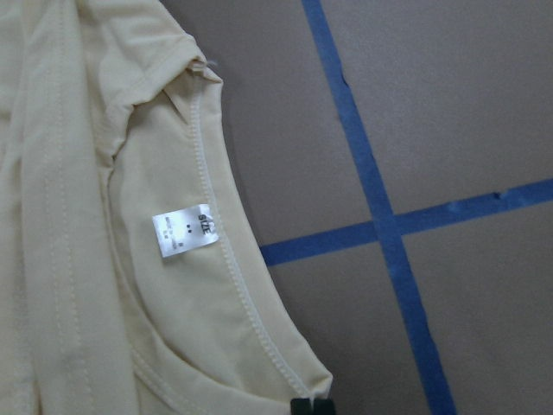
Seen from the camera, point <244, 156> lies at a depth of 19.8cm.
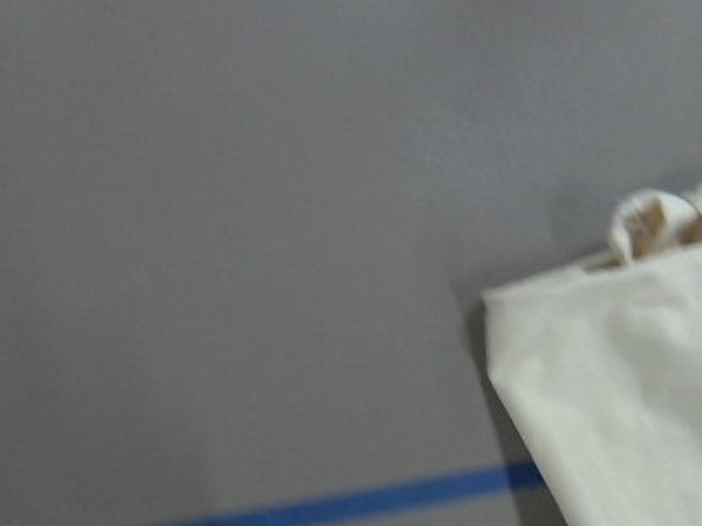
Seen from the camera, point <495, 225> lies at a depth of 30.6cm.
